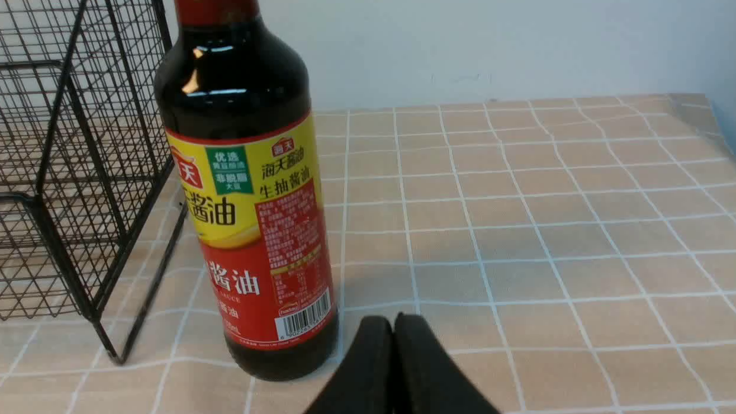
Q1. Assess if the point at (727, 346) is at a larger distance from the camera than the point at (643, 124).
A1. No.

Q2. Need depth of the point at (10, 373) from the camera. No need to be exact.
A2. About 325 mm.

Q3. What's the camera's distance to the point at (160, 145)? No need to be exact.
A3. About 500 mm.

Q4. Tell me the distance between the camera and the point at (407, 251). No need to be exact.
A4. About 397 mm.

Q5. How far from the camera would you say the point at (141, 364) is? No need to be exact.
A5. About 323 mm.

Q6. What is the true 3D distance from the point at (160, 145) to the point at (407, 251)? No need to be exact.
A6. About 259 mm.

Q7. distance from the point at (189, 387) to the point at (643, 124)? No need to be exact.
A7. About 476 mm.

Q8. What's the z-distance of the point at (189, 387) from the camera? No need to be exact.
A8. About 308 mm.

